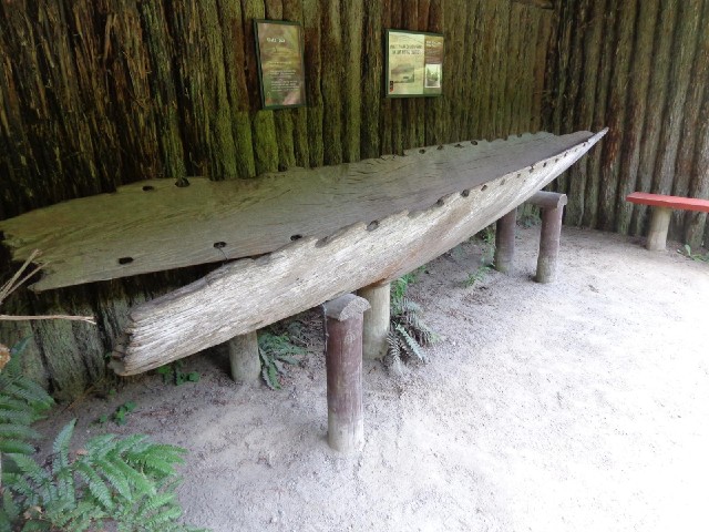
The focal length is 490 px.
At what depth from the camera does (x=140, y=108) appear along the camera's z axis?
2.81m

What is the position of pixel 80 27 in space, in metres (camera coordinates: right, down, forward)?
(-1.41, -1.23, 2.54)

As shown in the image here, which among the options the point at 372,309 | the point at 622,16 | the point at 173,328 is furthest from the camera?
the point at 622,16

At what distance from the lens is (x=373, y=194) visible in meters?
3.77

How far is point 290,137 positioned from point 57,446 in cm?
243

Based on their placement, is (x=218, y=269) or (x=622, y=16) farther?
(x=622, y=16)

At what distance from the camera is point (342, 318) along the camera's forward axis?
2.34 metres

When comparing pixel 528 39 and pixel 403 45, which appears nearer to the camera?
pixel 403 45

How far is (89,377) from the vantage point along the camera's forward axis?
3.05m

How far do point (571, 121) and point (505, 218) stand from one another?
2.51 metres

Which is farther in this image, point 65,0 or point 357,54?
point 357,54

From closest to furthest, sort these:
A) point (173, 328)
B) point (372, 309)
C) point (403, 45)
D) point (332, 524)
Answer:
1. point (173, 328)
2. point (332, 524)
3. point (372, 309)
4. point (403, 45)

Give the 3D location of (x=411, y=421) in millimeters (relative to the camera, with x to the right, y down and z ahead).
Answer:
(337, 919, 2912)

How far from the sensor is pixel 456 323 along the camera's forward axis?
409 centimetres

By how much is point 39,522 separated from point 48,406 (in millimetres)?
1001

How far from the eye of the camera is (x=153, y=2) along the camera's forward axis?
2.75 m

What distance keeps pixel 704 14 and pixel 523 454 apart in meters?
5.33

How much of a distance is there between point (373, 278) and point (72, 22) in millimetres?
2022

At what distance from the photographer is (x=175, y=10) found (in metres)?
2.84

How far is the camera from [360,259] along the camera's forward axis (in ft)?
7.31

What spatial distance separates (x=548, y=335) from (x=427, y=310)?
99 cm

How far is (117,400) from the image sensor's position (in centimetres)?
306

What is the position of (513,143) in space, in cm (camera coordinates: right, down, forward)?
(172, -133, 535)
